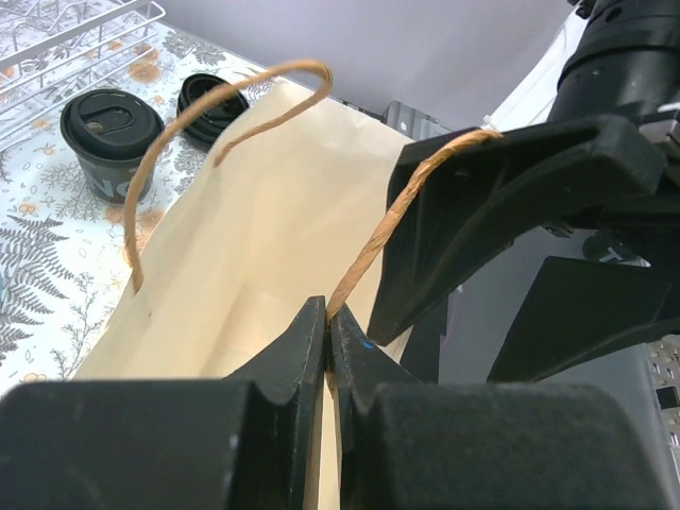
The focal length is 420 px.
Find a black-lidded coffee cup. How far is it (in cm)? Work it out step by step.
Position in the image: (109, 126)
Edges: (84, 172), (127, 93)
Size in pixels = sqrt((127 - 84)^2 + (172 - 93)^2) = 90 px
True size: about 8.8 cm
Distance from the camera = focal length * true size / size in pixels = 420 * 8.8 / 90 = 41.1 cm
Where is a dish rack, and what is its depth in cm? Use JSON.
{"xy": [62, 47], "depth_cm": 53.6}
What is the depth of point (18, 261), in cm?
39.8
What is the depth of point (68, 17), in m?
0.565
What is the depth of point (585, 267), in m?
0.196
